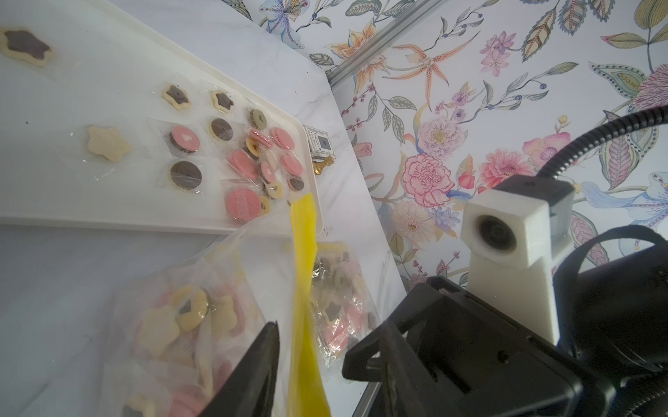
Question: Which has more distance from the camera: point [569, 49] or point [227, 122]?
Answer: point [569, 49]

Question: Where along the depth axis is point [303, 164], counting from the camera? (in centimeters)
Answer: 44.5 centimetres

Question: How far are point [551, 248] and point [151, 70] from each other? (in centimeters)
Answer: 38.8 centimetres

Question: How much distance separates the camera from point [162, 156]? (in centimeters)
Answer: 24.9 centimetres

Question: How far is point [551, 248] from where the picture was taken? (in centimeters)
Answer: 10.8 centimetres

